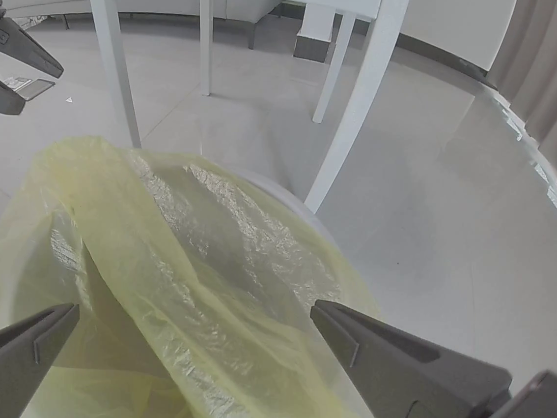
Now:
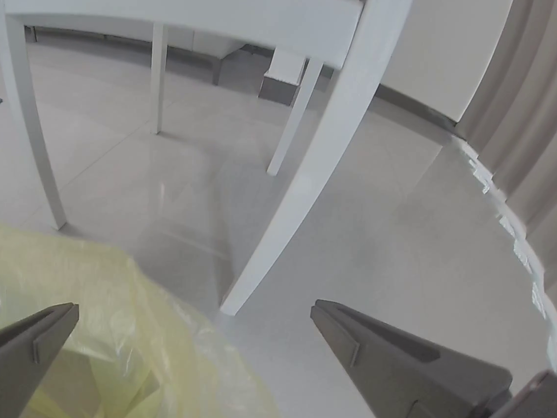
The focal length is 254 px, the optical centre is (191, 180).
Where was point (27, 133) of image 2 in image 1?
[119, 92]
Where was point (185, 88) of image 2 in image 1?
[225, 54]
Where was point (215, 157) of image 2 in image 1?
[264, 111]
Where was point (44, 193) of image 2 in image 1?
[130, 145]
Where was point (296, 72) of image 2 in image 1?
[327, 30]
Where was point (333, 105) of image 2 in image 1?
[371, 44]
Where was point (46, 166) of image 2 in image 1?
[132, 122]
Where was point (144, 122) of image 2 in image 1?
[194, 86]
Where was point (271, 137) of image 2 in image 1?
[312, 92]
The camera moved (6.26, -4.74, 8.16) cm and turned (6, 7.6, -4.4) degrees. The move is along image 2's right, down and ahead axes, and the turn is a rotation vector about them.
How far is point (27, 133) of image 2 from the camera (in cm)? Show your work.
Match in image 1: (119, 92)
Lens distortion: too large to triangulate
Depth ≈ 30.0 cm
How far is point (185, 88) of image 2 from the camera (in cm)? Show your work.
Match in image 1: (225, 54)
Lens distortion: too large to triangulate
Depth ≈ 96.7 cm
